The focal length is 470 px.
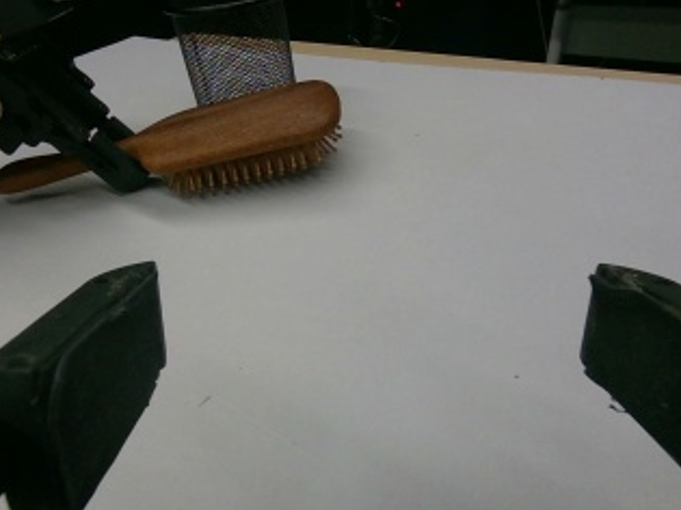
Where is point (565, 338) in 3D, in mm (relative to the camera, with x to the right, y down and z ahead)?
(93, 34, 196)

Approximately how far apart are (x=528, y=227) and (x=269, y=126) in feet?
0.51

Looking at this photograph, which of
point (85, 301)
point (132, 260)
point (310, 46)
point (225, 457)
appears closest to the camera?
point (85, 301)

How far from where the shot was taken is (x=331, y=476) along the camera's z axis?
0.16m

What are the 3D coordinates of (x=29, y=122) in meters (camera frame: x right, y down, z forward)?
(-0.182, -0.078, 0.269)

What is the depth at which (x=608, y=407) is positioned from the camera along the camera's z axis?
0.17 metres

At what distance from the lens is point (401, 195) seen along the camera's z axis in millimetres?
287

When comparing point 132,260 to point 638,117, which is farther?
point 638,117

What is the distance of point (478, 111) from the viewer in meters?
0.36

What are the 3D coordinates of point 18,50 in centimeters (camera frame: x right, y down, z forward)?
(-18.6, -11.8, 26.4)

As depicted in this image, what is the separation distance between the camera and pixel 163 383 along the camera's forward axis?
19.5 cm

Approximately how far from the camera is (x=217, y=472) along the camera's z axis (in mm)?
165

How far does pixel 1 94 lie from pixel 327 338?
227 millimetres

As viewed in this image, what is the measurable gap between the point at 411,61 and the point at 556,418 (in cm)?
45.1

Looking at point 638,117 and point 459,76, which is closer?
point 638,117

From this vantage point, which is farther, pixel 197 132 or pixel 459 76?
pixel 459 76

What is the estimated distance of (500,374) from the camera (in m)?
0.18

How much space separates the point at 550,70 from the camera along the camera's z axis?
1.501 ft

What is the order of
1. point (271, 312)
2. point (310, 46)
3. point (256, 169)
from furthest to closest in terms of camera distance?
point (310, 46) → point (256, 169) → point (271, 312)

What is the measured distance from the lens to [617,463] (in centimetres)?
15.6

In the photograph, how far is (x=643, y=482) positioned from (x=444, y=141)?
24.0cm

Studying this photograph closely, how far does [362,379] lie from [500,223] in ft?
0.41

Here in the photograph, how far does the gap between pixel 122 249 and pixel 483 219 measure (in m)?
0.21
